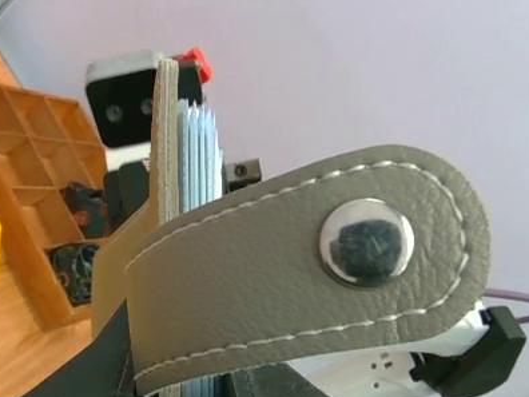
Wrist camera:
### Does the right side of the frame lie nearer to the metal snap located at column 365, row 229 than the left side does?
Yes

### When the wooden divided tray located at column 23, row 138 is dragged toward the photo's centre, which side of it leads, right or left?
Right

